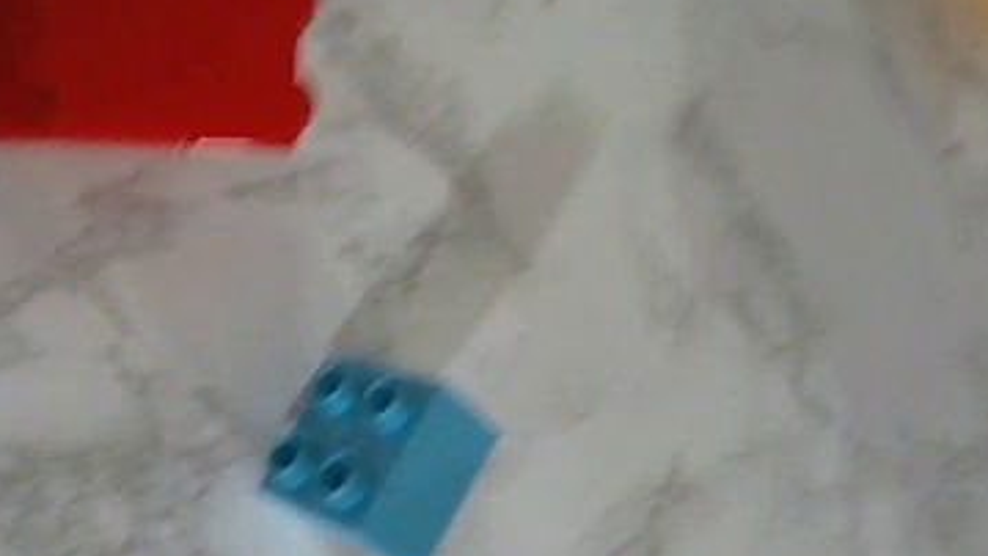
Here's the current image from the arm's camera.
Prompt: In the camera image, which one lacks the other on its right side: the red lego at (x=130, y=28) or the small blue brick at (x=381, y=455)?
a: the small blue brick
b: the red lego
Response: a

Prompt: To push the red lego at (x=130, y=28) away from the small blue brick at (x=381, y=455), should I put my hand on the left or right side of the red lego at (x=130, y=28), as seen from the camera?
a: right
b: left
Response: a

Prompt: Which of the small blue brick at (x=381, y=455) or the red lego at (x=130, y=28) would a wiper moving downward from the image's top border reach sooner?
a: the small blue brick
b: the red lego
Response: b

